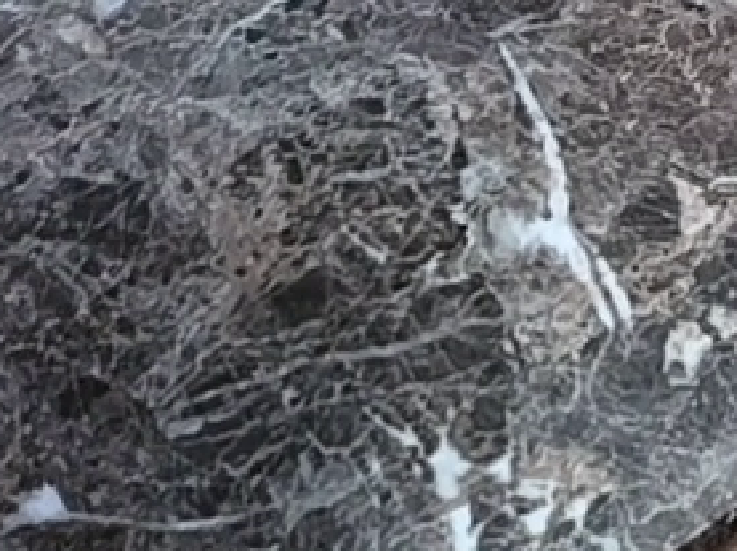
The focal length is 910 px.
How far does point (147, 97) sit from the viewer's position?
178mm

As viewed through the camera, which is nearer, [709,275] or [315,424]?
[315,424]

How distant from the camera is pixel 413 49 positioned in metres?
0.200

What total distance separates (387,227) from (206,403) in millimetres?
52

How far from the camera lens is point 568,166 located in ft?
0.674

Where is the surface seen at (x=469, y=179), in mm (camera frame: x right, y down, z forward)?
(22, -21, 196)

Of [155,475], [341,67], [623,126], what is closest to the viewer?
[155,475]

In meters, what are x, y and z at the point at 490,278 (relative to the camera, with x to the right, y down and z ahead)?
(0.026, 0.001, 0.193)

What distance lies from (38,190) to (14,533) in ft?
0.209

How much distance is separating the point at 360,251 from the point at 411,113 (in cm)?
3.4

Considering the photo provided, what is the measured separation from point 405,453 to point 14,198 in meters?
0.091

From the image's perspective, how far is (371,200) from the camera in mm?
188

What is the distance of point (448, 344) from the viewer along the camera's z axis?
186 millimetres

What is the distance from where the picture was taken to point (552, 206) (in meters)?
0.201

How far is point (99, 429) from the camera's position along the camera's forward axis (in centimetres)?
16.1

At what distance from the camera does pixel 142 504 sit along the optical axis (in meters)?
0.160

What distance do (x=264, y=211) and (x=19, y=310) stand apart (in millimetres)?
52

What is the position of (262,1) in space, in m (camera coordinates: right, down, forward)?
(-0.024, -0.059, 0.191)

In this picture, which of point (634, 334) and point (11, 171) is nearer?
point (11, 171)

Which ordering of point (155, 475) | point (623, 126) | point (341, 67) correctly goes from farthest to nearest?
point (623, 126) → point (341, 67) → point (155, 475)

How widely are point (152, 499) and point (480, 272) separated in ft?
0.268

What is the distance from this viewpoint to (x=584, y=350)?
0.195m
